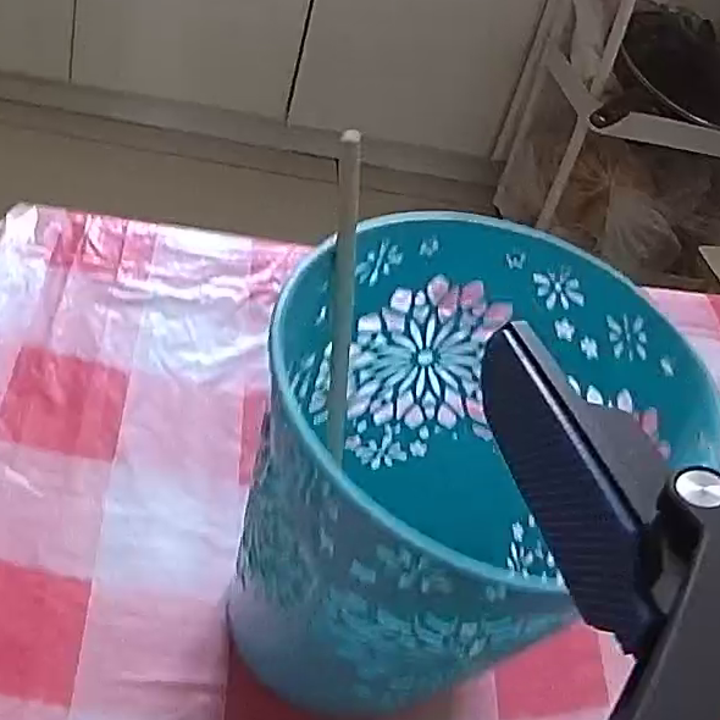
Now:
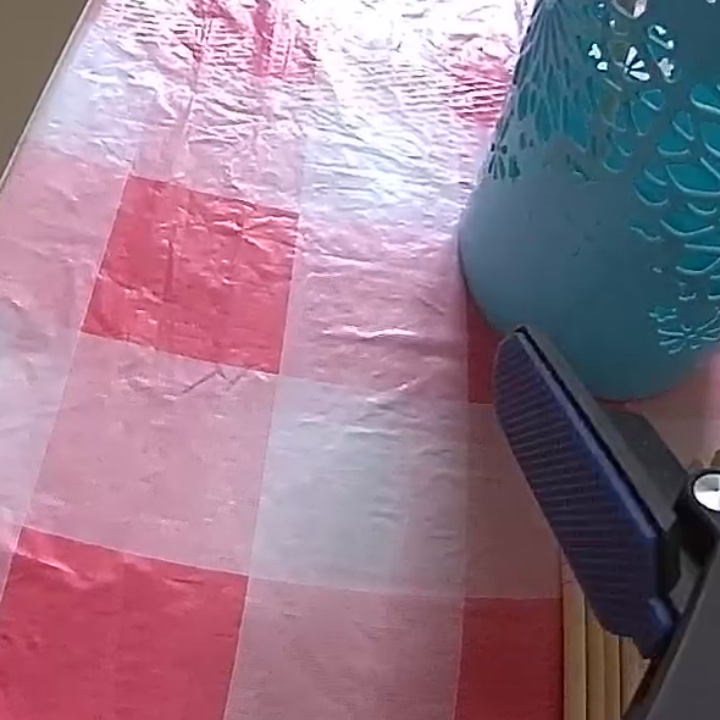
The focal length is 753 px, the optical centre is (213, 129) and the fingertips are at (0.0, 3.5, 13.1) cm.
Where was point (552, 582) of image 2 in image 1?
out of view
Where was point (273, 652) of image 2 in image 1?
out of view
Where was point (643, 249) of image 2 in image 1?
[330, 657]
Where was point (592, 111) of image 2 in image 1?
[277, 577]
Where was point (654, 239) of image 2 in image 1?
[334, 656]
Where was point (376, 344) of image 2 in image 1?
[149, 686]
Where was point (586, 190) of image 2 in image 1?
[282, 617]
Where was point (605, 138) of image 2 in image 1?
[286, 596]
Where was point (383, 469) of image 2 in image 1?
out of view
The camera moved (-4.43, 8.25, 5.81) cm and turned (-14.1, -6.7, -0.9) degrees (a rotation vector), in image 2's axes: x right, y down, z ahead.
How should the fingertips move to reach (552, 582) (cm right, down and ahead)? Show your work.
In image 1: out of view, so can't triangulate
Estimated depth ≈ 15.6 cm
Right of the camera ≈ 8.9 cm
Down from the camera ≈ 11.9 cm
Offset = (right, down, depth) - fingertips = (8.9, 11.9, 15.6) - (0.0, 3.5, 13.1) = (8.9, 8.4, 2.5) cm
Between the fingers? no
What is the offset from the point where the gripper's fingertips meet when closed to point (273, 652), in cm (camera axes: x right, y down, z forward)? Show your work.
In image 1: out of view, so can't triangulate
Estimated depth ≈ 14.2 cm
Right of the camera ≈ 1.4 cm
Down from the camera ≈ 12.0 cm
Offset = (right, down, depth) - fingertips = (1.4, 12.0, 14.2) - (0.0, 3.5, 13.1) = (1.4, 8.5, 1.1) cm
Between the fingers? no
